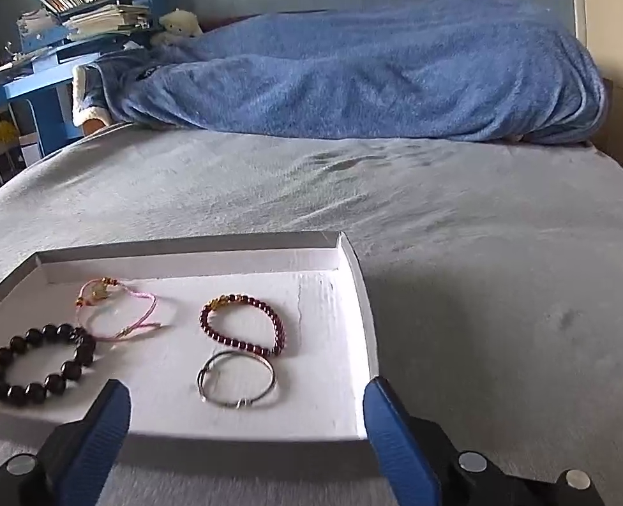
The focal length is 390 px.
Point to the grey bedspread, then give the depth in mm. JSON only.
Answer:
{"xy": [535, 316], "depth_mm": 272}

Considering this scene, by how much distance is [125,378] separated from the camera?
0.220 meters

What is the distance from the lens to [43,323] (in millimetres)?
269

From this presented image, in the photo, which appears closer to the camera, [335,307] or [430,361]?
[430,361]

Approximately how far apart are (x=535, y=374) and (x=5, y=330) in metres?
0.407

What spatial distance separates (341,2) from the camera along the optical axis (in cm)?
143.7

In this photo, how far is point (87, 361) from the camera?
225mm

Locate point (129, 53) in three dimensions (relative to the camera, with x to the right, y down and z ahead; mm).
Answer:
(-536, -646, 1026)

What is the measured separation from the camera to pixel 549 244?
1.237 ft

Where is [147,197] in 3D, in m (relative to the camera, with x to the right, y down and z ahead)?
(-0.227, -0.082, 0.515)

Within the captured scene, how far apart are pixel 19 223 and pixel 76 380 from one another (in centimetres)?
39.8

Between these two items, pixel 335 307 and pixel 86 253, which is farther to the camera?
pixel 86 253

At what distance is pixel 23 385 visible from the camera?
0.205m

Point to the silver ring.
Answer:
(235, 378)

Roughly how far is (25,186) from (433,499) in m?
0.755

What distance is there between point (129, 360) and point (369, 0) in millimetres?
1700

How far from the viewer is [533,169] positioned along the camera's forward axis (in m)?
0.625

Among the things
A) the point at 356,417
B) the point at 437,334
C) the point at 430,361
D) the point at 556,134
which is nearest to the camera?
the point at 356,417

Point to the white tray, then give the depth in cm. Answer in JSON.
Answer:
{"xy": [366, 309], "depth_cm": 22.7}

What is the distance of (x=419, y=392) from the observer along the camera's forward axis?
21.5 cm
